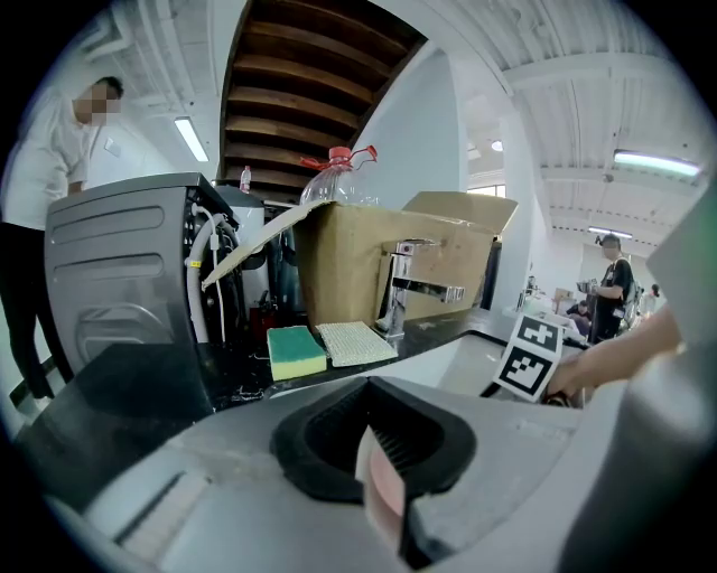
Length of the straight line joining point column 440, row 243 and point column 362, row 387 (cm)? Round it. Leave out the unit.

36

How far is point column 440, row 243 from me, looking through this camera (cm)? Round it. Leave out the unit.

36

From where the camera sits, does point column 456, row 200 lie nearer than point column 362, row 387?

No

